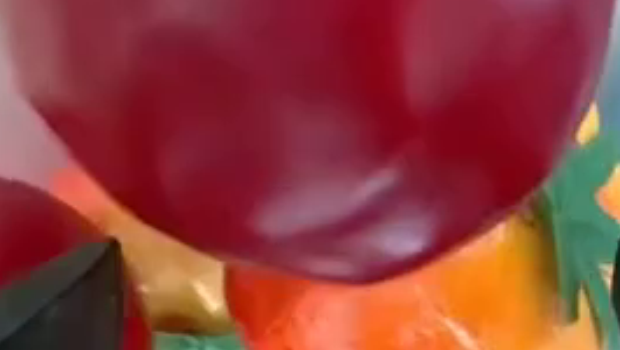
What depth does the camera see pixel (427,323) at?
118 mm
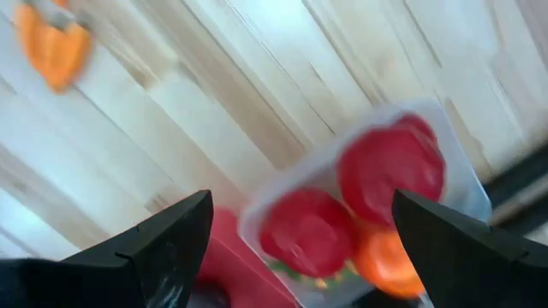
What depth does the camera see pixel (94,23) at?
232 mm
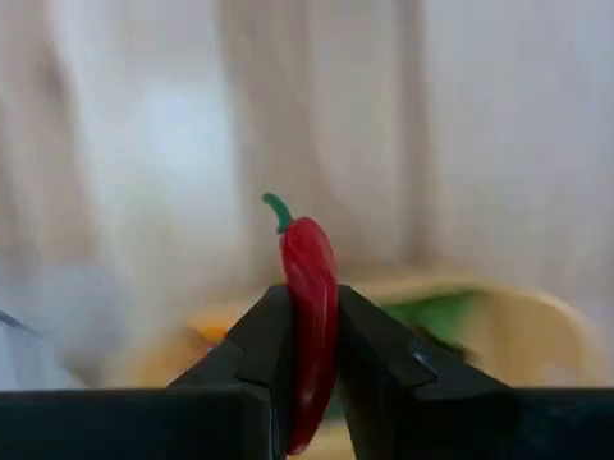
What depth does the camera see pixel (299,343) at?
92 mm
